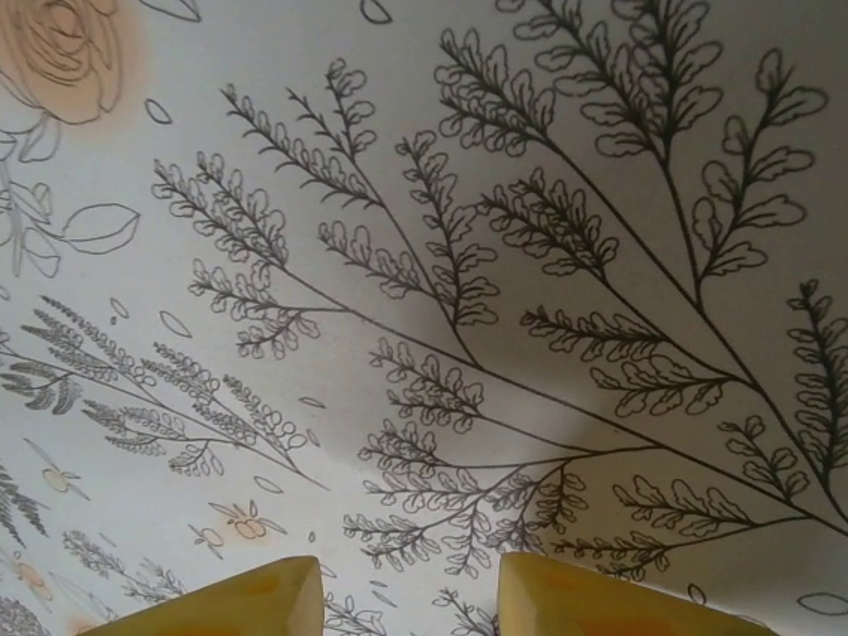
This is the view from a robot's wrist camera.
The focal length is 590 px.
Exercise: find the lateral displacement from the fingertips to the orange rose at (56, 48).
left: 53 millimeters

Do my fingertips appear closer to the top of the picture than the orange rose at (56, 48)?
no

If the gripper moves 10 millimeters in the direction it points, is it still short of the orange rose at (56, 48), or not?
yes

